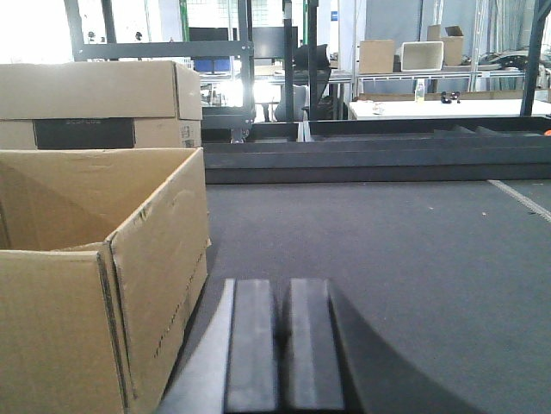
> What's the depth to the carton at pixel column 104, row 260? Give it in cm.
30cm.
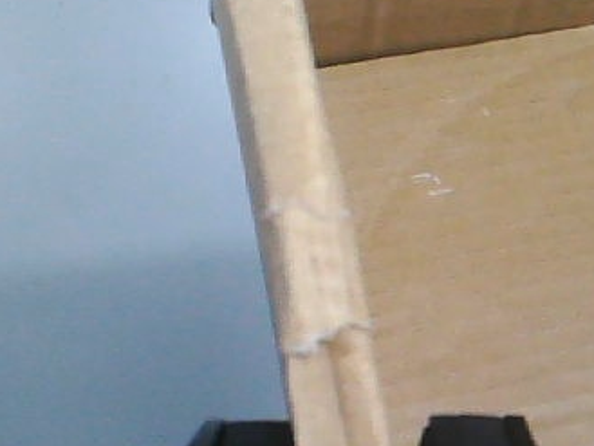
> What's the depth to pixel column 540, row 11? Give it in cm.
34cm.
